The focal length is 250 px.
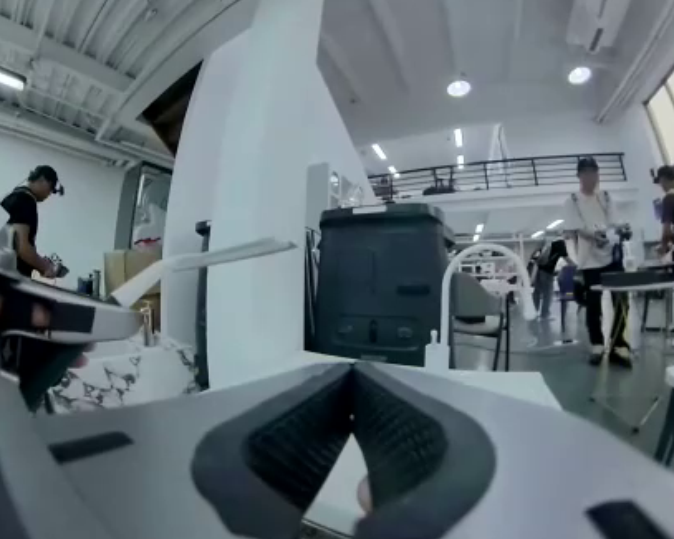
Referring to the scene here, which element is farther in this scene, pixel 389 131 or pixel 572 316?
pixel 389 131

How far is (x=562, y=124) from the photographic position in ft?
13.07

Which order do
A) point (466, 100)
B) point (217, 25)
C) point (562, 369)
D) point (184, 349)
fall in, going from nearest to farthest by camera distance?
1. point (184, 349)
2. point (217, 25)
3. point (562, 369)
4. point (466, 100)

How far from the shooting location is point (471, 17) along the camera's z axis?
111.43 inches

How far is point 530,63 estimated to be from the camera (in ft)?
10.96

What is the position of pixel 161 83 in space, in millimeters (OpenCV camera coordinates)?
(-1583, -1560, 1595)

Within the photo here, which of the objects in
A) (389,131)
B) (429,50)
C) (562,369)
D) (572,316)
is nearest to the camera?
(562,369)

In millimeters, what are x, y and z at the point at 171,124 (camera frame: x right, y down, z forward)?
(-1856, -1522, 2213)

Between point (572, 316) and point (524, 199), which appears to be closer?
point (572, 316)

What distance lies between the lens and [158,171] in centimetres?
191.5

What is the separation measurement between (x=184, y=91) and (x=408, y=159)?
17.966 feet

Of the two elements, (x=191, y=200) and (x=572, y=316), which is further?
(x=572, y=316)

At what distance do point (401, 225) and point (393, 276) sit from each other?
0.645 feet

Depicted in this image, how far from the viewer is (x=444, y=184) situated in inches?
221.02

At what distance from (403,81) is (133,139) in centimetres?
558.0

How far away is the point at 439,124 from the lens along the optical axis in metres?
5.19

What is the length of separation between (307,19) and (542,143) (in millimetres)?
6401

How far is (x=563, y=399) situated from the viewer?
44.88 inches

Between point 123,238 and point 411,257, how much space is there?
2.39 meters

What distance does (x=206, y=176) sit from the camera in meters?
1.27

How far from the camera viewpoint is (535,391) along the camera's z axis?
44.8 cm

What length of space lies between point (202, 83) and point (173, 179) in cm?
72.3

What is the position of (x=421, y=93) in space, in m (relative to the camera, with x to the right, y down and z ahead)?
(2.024, -4.262, 4.958)
